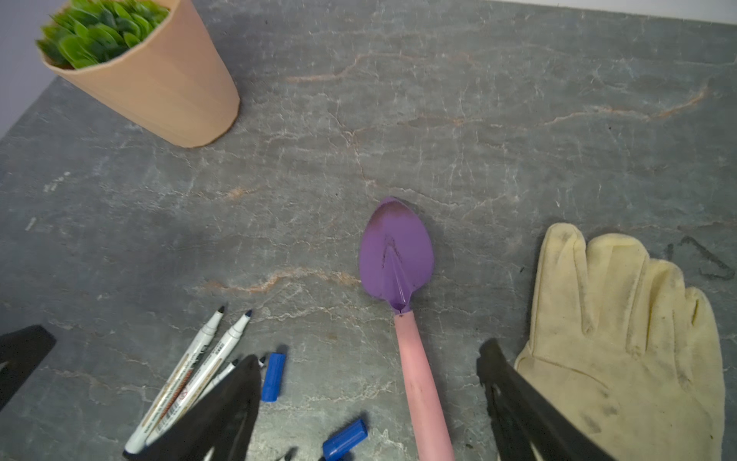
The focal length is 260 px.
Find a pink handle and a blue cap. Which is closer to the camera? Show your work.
Pink handle: at (426, 412), depth ≈ 18.6 cm
Blue cap: at (272, 383), depth ≈ 22.0 cm
Depths: 18.6 < 22.0
Closer: pink handle
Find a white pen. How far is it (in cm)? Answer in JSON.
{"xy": [182, 370], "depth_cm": 23.5}
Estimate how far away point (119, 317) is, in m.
0.267
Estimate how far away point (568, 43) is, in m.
0.321
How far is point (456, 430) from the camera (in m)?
0.201
